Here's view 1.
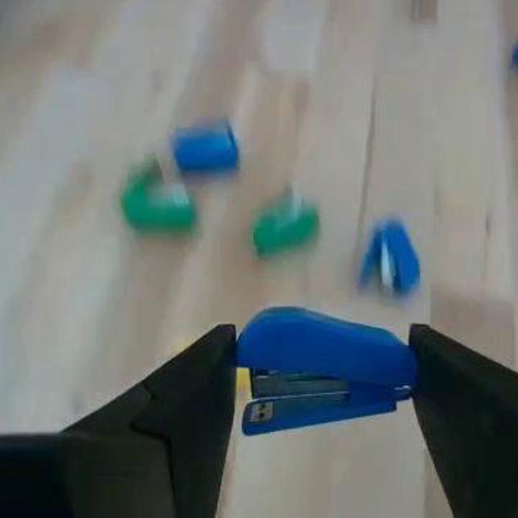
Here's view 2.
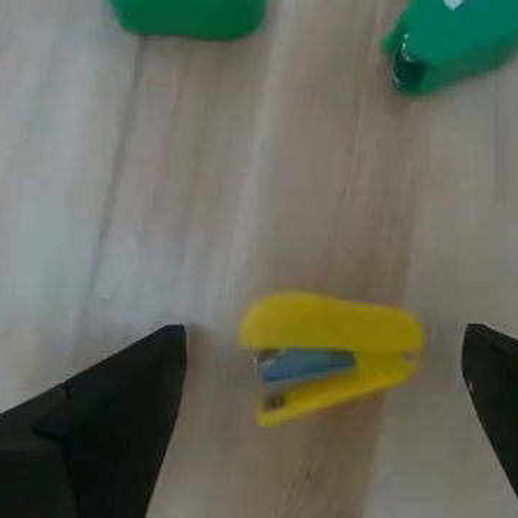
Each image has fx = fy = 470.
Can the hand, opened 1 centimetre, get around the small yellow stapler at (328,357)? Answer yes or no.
no
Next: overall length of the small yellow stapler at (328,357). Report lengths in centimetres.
3.4 centimetres
